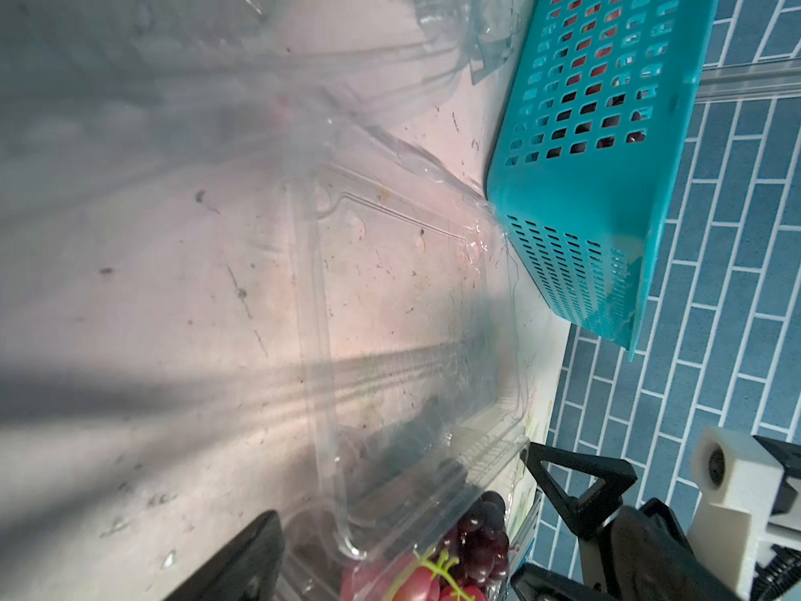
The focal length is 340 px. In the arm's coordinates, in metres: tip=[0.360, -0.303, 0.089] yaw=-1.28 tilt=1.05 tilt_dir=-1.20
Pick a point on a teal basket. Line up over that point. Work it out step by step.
Teal basket: at (583, 168)
Going straight down, the gripper lands at: (286, 424)
Gap right in the picture: about 0.137 m
Gap up in the picture: about 0.084 m
Picture right, in the arm's axes = (cos(yaw), sin(yaw)) = (cos(-1.28), sin(-1.28)) = (0.287, -0.958)
Picture up, in the arm's axes = (-sin(yaw), cos(yaw)) = (0.958, 0.287)
Move = gap right * picture right + gap up * picture up = 0.137 * (0.287, -0.958) + 0.084 * (0.958, 0.287) = (0.120, -0.107) m
New position = tip + move = (0.360, -0.303) + (0.120, -0.107) = (0.480, -0.410) m
Length of the move = sqrt(0.120^2 + (-0.107)^2) = 0.161 m
Already lined up (within 0.02 m)? 0.161 >= 0.02, so no
